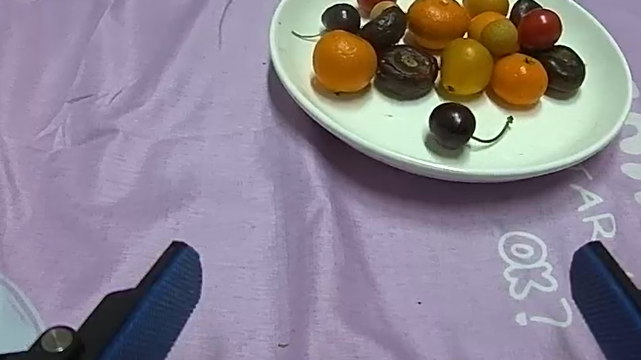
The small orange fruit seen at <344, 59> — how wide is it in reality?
40 millimetres

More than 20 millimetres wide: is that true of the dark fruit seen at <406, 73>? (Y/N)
Y

